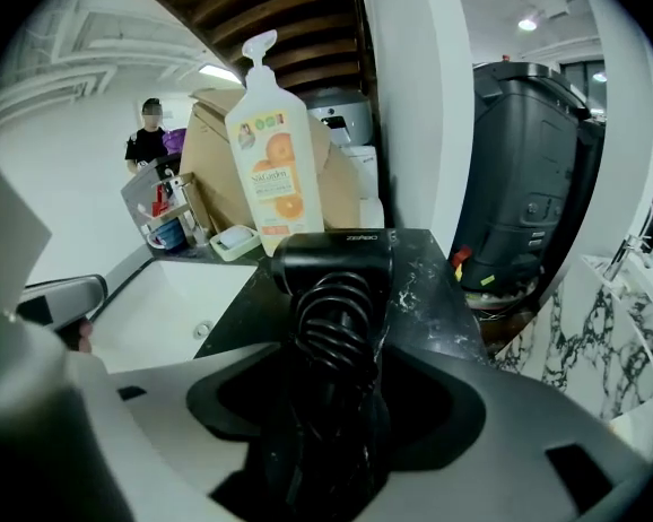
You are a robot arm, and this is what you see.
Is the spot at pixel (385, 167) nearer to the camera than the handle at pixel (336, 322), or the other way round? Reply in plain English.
The handle at pixel (336, 322) is nearer the lens.
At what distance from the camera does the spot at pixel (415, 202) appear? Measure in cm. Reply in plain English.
About 66.1 centimeters from the camera.
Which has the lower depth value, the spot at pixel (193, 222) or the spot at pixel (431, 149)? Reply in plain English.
Pretty sure it's the spot at pixel (193, 222).
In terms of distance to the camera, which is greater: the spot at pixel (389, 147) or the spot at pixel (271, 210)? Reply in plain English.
It's the spot at pixel (389, 147).
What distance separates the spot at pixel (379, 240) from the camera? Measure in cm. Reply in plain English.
Somewhere near 15.2 centimeters.
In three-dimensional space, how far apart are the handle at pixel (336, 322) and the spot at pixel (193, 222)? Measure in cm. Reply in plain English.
Best guess: 40.2 centimeters.
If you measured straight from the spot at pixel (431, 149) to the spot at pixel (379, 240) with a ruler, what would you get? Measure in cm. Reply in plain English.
Roughly 51.5 centimeters in a straight line.
